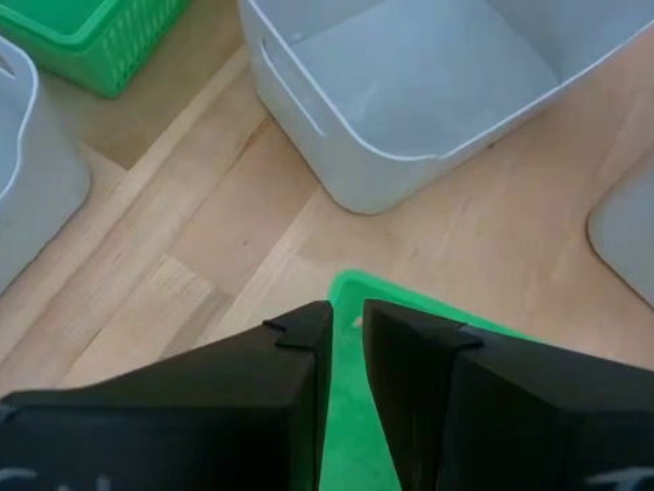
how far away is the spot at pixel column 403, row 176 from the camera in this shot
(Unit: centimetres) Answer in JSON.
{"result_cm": 21.4}
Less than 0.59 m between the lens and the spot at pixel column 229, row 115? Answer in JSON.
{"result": true}
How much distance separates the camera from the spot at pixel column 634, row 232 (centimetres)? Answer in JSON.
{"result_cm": 25.1}
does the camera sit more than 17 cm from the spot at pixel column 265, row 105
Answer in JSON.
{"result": true}
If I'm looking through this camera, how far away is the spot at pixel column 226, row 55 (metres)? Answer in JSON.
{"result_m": 0.285}
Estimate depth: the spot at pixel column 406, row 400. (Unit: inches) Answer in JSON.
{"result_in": 3.0}
